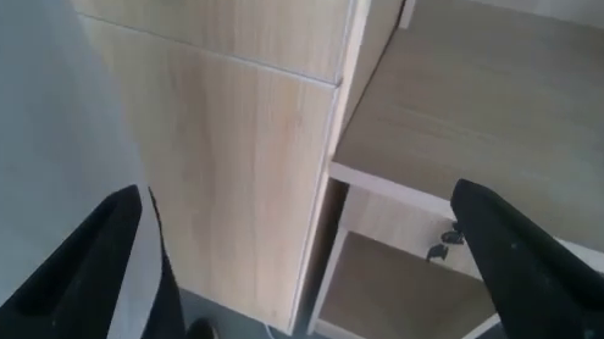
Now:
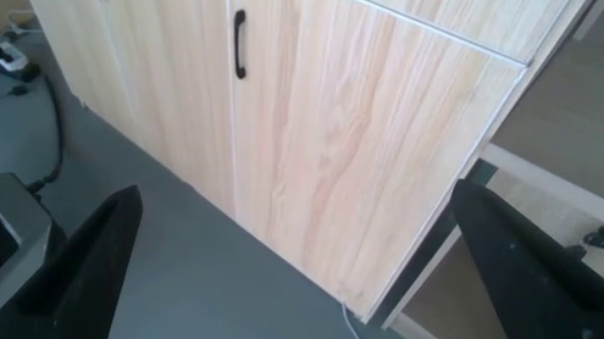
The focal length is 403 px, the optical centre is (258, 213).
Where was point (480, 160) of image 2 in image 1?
[331, 179]
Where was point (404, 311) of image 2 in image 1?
[321, 317]
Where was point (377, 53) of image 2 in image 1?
[195, 89]
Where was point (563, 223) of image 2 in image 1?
[422, 225]
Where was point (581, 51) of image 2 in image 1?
[412, 40]
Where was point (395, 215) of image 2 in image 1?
[275, 239]
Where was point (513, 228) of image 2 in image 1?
on the gripper
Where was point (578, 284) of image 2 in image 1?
on the gripper
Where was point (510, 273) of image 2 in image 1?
on the gripper
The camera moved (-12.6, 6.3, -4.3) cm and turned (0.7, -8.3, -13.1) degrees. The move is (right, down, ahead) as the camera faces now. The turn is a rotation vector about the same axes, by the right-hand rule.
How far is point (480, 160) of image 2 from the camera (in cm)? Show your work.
Match in image 1: (331, 179)
Lens distortion: small
With the camera's turn undone = (331, 179) rotated by (-0.7, 8.3, 13.1) degrees = (398, 208)
Shift in x = 398 - 480 = -82 px
Pixels from centre = 398 - 258 = 140 px
Depth = (focal length · move right - pixels from centre · move ahead) / shift = (403 · (-12.6) - 140 · (-4.3)) / (-82) = (-5077.8 - (-602)) / (-82) = -4475.8 / (-82) = 54.6 cm
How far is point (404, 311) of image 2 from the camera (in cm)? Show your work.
Match in image 1: (321, 317)
Lens distortion: small
With the camera's turn undone = (321, 317) rotated by (-0.7, 8.3, 13.1) degrees = (355, 344)
Shift in x = 355 - 404 = -49 px
Pixels from centre = 355 - 258 = 97 px
Depth = (focal length · move right - pixels from centre · move ahead) / shift = (403 · (-12.6) - 97 · (-4.3)) / (-49) = (-5077.8 - (-417.1)) / (-49) = -4660.7 / (-49) = 95.1 cm
